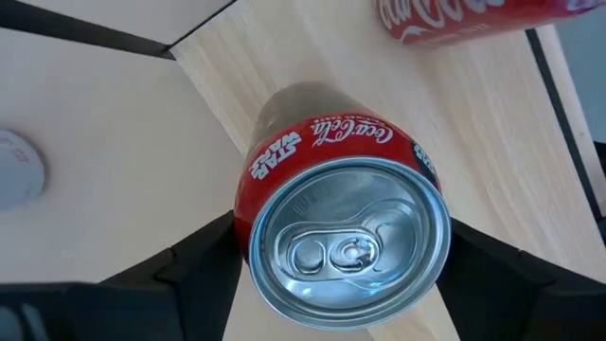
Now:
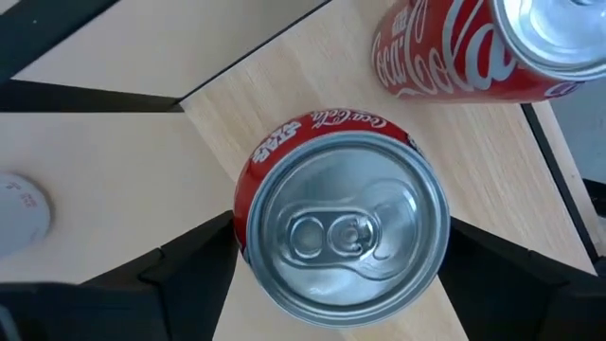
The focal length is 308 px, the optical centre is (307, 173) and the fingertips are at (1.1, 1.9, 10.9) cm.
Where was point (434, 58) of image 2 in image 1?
out of view
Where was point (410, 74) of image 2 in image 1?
[415, 5]
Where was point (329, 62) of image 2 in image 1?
[330, 5]
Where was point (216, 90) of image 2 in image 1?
[209, 36]
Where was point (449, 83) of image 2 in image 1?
[458, 7]
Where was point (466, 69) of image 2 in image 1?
out of view
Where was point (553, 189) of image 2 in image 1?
[562, 146]
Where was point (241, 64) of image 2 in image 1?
[235, 8]
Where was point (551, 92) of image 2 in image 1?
[575, 4]
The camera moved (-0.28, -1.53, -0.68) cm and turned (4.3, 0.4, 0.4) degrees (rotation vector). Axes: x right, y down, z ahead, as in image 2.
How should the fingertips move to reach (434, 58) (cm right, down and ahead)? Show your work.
Match in image 1: out of view, so can't triangulate
Estimated depth ≈ 11.2 cm
Right of the camera = (x − centre x) × depth / focal length = (434 − 307) × 11.2 / 308 = 4.6 cm
Down from the camera = (y − centre y) × depth / focal length = (58 − 173) × 11.2 / 308 = -4.2 cm
Offset = (right, down, depth) − fingertips = (4.6, -4.2, 11.2) − (1.1, 1.9, 10.9) = (3.5, -6.1, 0.3) cm
Would the fingertips close on that exact spot? no
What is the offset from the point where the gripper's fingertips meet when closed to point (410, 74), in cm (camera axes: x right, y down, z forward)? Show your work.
Match in image 1: (415, 5)
Lens distortion: small
Without the rotation = (415, 5) rotated by (-4.3, -0.4, -0.4) degrees = (408, 34)
Shift in y = 34 − 74 = -40 px
Pixels from centre = 34 − 173 = -139 px
Depth = (focal length × move down − pixels from centre × move ahead) / shift = (308 × (-1.53) − (-139) × (-0.68)) / (-40) = (-471.24 − 94.52) / (-40) = -565.76 / (-40) = 14.1 cm
Right of the camera = (x − centre x) × depth / focal length = (410 − 307) × 14.1 / 308 = 4.7 cm
Down from the camera = (y − centre y) × depth / focal length = (74 − 173) × 14.1 / 308 = -4.5 cm
Offset = (right, down, depth) − fingertips = (4.7, -4.5, 14.1) − (1.1, 1.9, 10.9) = (3.6, -6.4, 3.2) cm
Would the fingertips close on that exact spot? no
